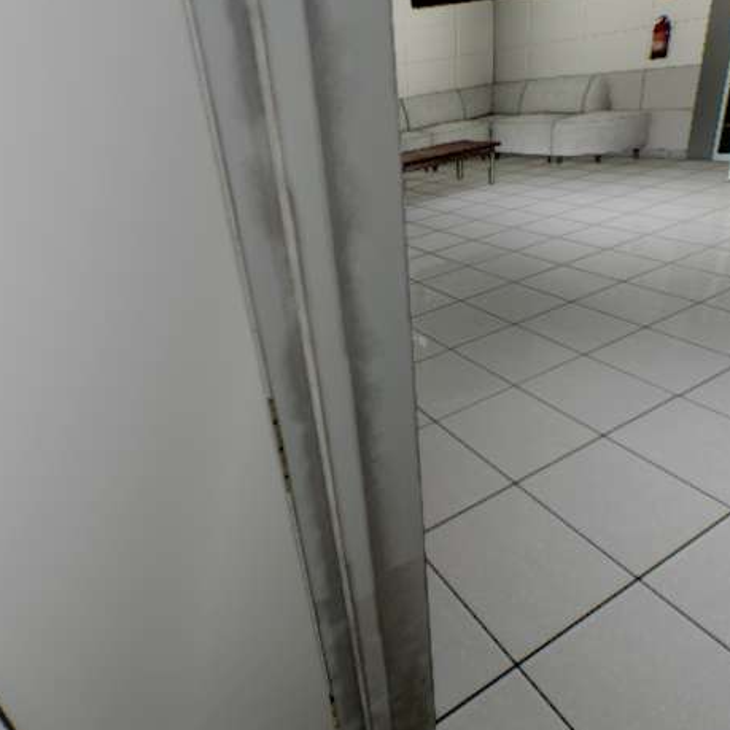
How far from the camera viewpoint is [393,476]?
36.9 inches

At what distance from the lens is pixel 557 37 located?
7.66 meters

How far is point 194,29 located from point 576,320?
3104 millimetres

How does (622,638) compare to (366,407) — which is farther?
(622,638)

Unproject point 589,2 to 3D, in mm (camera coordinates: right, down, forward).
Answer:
(3148, -5137, 7077)

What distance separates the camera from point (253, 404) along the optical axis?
2.14ft

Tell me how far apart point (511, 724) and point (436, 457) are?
3.30 ft

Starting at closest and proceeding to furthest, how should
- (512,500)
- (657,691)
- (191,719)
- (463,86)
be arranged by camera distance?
1. (191,719)
2. (657,691)
3. (512,500)
4. (463,86)

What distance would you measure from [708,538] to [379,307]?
1.66 metres

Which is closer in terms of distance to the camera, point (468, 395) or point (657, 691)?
point (657, 691)

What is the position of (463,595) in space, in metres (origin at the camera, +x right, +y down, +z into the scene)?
(0.30, 0.72, 1.70)

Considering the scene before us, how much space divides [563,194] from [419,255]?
2434 mm

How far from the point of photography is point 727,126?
20.9ft

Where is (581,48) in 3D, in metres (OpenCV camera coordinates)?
(3.16, -4.68, 7.42)

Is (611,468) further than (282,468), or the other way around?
(611,468)

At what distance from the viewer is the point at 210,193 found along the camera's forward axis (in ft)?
1.69

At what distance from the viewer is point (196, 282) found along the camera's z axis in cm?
56

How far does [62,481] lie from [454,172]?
8059mm

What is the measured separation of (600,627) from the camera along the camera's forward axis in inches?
62.9

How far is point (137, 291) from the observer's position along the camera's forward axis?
0.54 meters

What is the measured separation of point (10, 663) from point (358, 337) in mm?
701

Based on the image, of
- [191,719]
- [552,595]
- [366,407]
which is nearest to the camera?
[366,407]

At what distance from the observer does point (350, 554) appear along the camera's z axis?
911 millimetres
